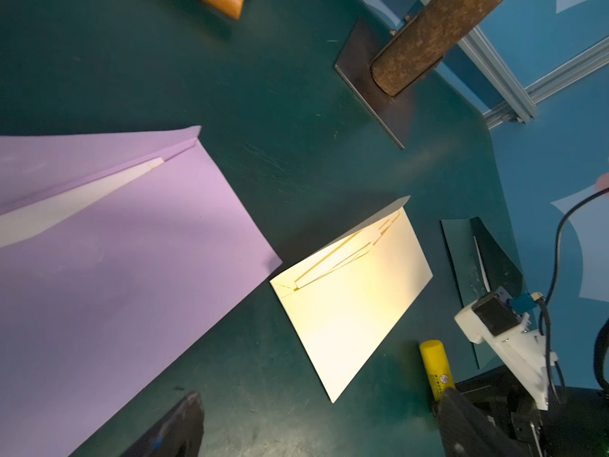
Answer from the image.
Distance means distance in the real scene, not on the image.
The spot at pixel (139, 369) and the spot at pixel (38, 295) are 5.9 cm apart.
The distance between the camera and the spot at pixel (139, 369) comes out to 14.6 cm.
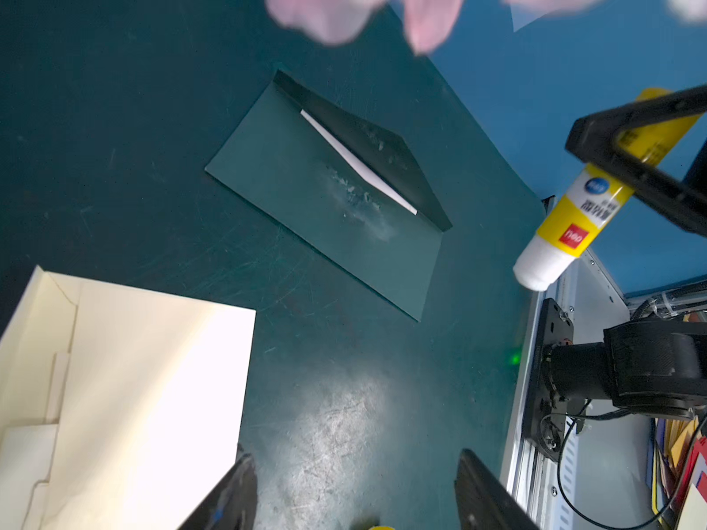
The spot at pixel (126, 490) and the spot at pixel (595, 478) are 52.3 cm apart.
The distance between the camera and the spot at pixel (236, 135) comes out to 23.9 cm.
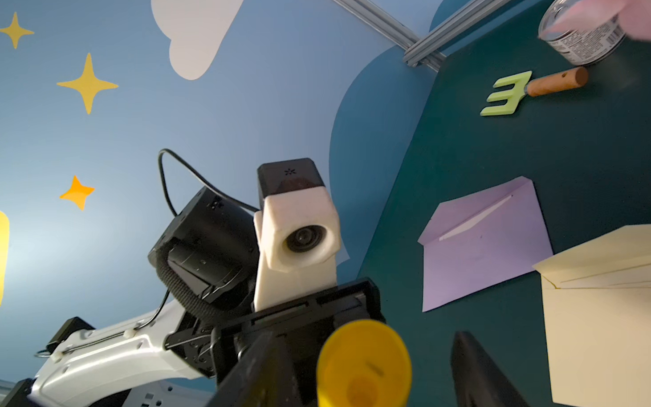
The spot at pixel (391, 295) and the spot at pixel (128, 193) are 56.6 cm apart.
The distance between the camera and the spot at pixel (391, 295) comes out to 57.7 cm.
